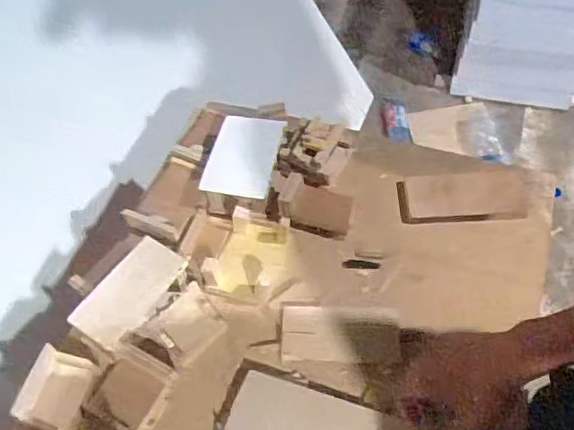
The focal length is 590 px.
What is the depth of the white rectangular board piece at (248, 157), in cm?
81.8
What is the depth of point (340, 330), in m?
0.676
